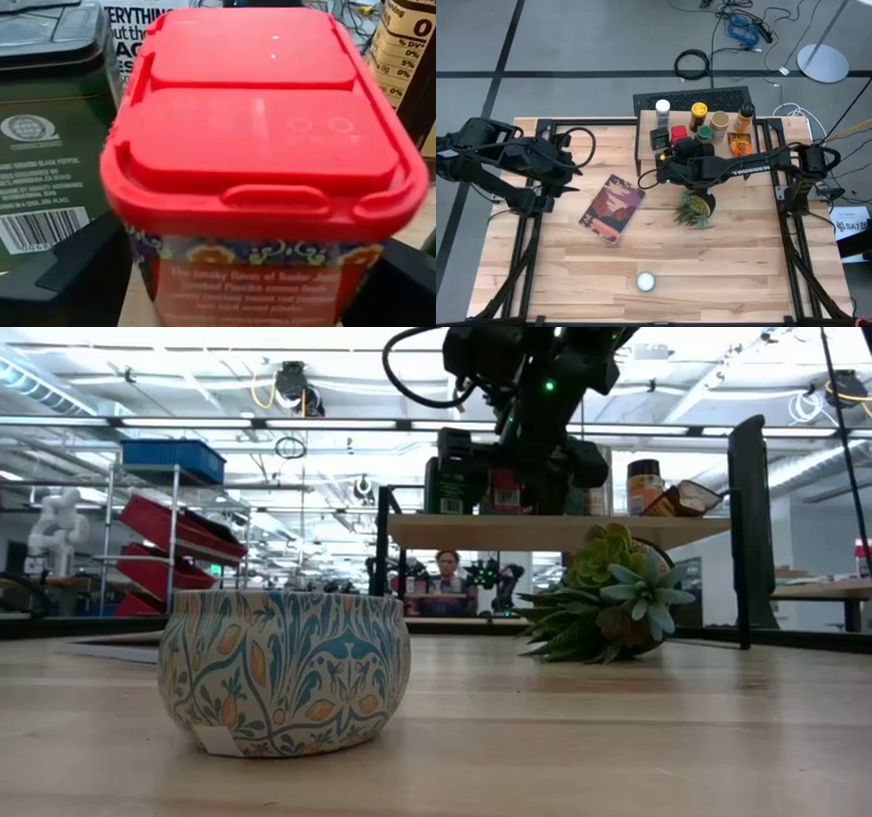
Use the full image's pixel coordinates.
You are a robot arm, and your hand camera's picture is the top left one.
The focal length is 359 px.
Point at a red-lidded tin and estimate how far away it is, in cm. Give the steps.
Pixel: (252, 148)
Edge pixels: (102, 182), (428, 182)
Size in the image = 428 - 102 = 326 px
Physical size: about 4.6 cm
Distance = focal length * physical size / size in the image = 359 * 4.6 / 326 = 5.1 cm
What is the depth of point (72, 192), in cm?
10.5
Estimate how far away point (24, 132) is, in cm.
8.9
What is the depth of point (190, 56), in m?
0.07
